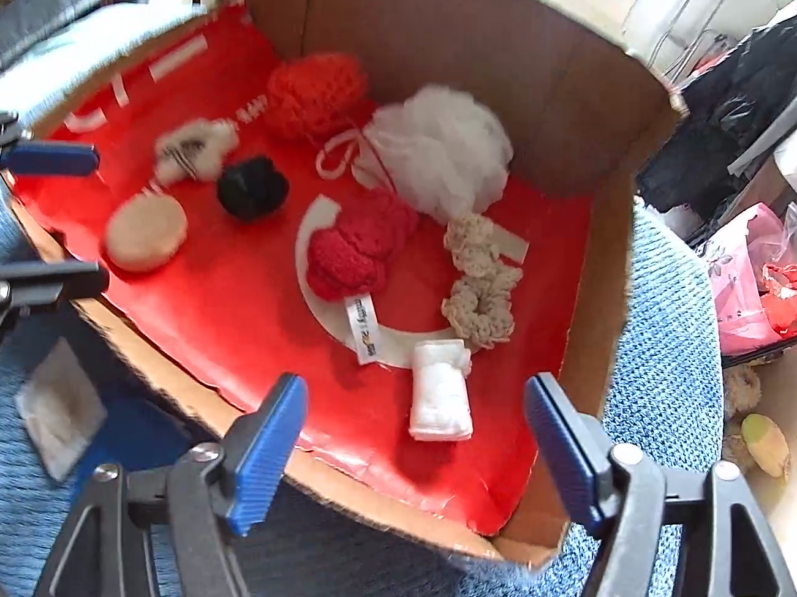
If the image were flipped vertically, which would be further left, the red knitted toy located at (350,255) or the tan round sponge?
Answer: The tan round sponge.
Is it false that the tan round sponge sits right of the photo's centre?
Answer: Yes.
